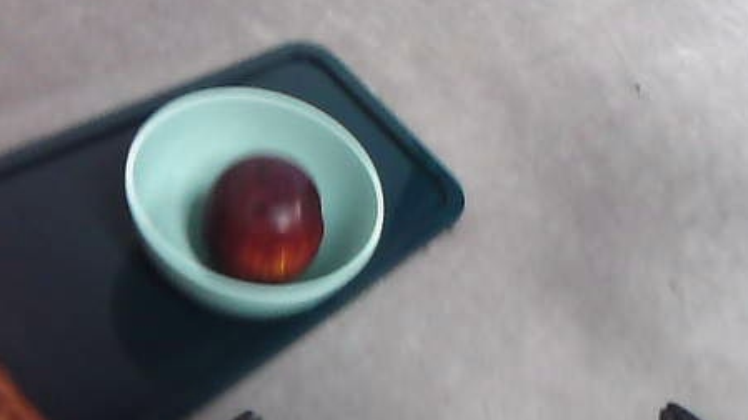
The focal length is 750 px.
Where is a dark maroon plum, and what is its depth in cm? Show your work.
Pixel: (265, 219)
Opposite edges: (257, 280), (274, 156)
Apparent span = sqrt((274 - 257)^2 + (280 - 156)^2) = 125 px
Physical span ≈ 6.2 cm
Depth = focal length * physical span / apparent span = 750 * 6.2 / 125 = 37.2 cm
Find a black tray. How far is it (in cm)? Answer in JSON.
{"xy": [19, 299], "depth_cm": 34.9}
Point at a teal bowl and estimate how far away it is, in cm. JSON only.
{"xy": [182, 154], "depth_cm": 39.2}
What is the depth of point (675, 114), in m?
0.642
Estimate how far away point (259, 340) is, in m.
0.384
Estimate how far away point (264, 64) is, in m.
0.487
